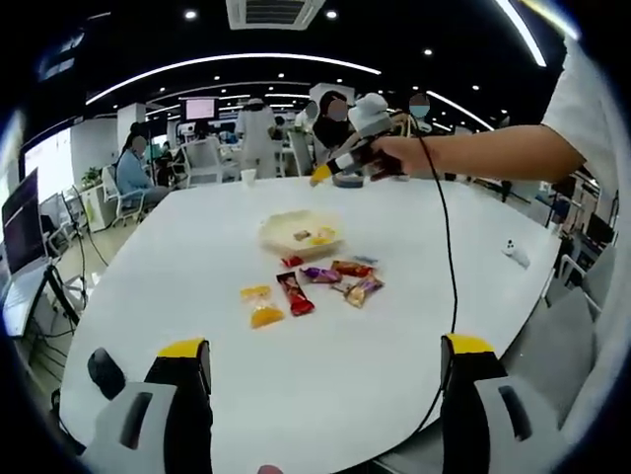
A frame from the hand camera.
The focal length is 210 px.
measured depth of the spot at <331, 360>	0.249 m.
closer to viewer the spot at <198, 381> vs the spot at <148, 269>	The spot at <198, 381>.
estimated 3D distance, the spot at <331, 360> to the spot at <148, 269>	0.453 m.
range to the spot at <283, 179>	1.087 m.
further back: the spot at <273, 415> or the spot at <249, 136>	The spot at <249, 136>.
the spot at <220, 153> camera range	1.955 m.
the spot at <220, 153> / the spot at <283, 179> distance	1.404 m.
